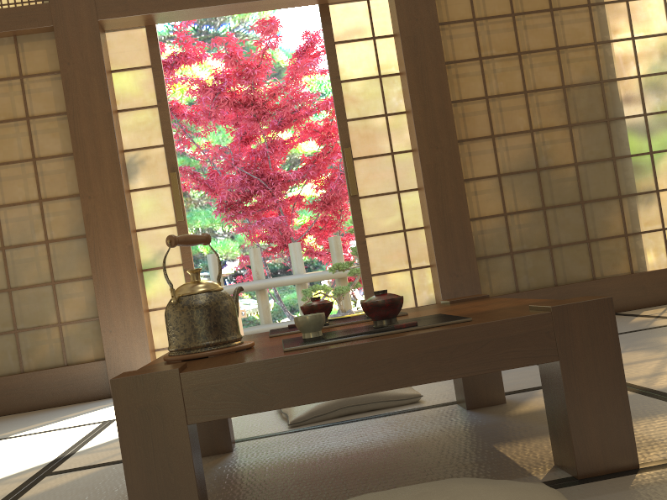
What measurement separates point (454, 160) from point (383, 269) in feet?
2.67

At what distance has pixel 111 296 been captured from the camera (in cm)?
441

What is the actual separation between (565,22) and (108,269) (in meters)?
3.25

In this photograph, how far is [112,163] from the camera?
4.45 m

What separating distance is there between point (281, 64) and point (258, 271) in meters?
4.82

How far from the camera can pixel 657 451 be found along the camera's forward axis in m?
1.57

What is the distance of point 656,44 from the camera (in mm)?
4854

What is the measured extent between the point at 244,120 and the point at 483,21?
10.4ft

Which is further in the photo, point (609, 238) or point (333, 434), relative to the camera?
point (609, 238)

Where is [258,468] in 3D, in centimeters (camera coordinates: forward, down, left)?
(200, 59, 20)

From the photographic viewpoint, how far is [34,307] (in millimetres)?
4459

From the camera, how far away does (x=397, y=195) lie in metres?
4.78

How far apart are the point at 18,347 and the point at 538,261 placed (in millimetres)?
3226

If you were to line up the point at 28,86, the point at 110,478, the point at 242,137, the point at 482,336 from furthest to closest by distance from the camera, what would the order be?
the point at 242,137 → the point at 28,86 → the point at 110,478 → the point at 482,336

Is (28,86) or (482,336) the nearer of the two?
(482,336)

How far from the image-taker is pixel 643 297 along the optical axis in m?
4.70

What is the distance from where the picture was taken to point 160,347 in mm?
4611

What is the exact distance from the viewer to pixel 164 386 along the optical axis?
1412 mm

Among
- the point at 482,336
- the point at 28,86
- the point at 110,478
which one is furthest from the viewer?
the point at 28,86

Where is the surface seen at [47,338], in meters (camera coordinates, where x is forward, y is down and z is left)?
(4.46, 0.53, 1.71)

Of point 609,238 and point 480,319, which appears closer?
point 480,319

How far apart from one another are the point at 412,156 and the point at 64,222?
2.18m

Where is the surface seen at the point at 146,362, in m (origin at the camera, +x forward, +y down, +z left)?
(4.40, 0.67, 1.11)
